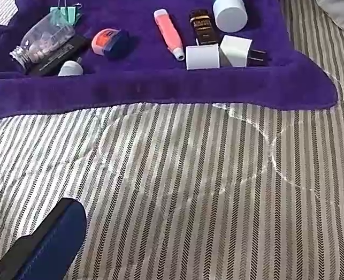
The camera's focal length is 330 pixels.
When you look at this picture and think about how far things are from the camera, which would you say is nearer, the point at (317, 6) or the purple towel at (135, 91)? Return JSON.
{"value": "purple towel at (135, 91)"}
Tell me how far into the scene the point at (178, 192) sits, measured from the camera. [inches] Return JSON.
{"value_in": 10.1}
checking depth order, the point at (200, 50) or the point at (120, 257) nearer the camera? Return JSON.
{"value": "point at (120, 257)"}
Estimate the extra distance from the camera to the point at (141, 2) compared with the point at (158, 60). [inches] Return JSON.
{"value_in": 2.7}
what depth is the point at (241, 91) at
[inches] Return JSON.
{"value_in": 11.2}
